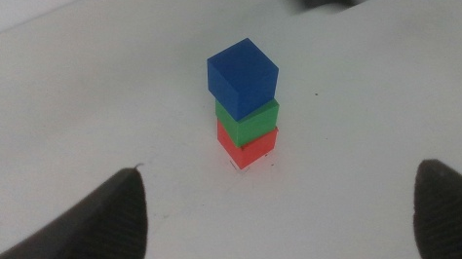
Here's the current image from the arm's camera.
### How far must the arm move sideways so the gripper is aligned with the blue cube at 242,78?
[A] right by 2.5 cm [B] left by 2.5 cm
[B]

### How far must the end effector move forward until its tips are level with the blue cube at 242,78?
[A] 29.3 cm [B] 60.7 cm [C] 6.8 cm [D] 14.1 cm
[A]

